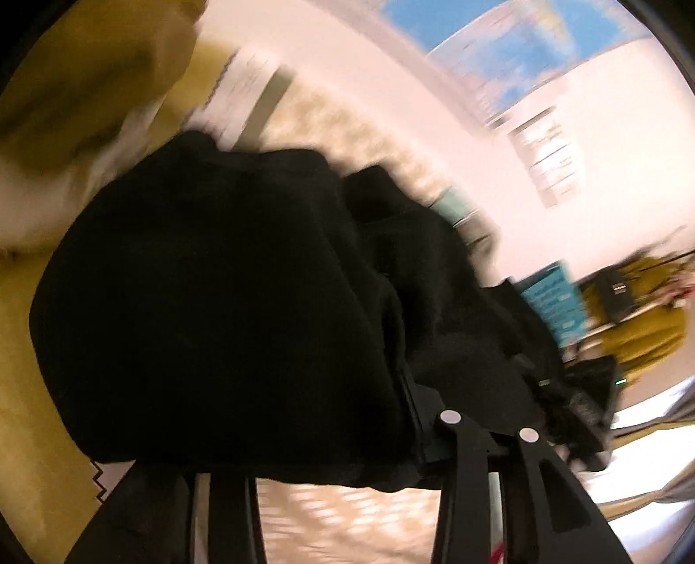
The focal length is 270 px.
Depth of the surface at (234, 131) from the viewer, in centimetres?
22.4
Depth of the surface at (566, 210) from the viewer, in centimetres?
42.4
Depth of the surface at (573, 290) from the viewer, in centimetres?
58.8
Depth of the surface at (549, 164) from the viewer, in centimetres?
32.1
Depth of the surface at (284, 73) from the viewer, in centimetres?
20.4
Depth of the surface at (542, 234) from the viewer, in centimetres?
50.7
